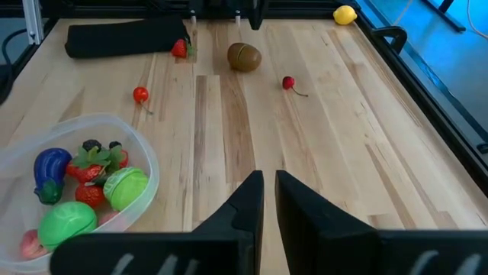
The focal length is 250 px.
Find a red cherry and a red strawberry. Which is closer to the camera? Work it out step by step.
Red cherry: pixel (288, 80), depth ≈ 45.3 cm
Red strawberry: pixel (88, 194), depth ≈ 27.8 cm
Compare the depths: 27.8 < 45.3
Closer to the camera: red strawberry
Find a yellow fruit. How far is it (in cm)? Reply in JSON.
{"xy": [345, 14], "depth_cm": 61.7}
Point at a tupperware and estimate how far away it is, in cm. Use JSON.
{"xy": [101, 126], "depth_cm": 37.7}
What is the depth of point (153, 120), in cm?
39.7
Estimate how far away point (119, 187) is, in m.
0.27
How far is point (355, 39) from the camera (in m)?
0.59
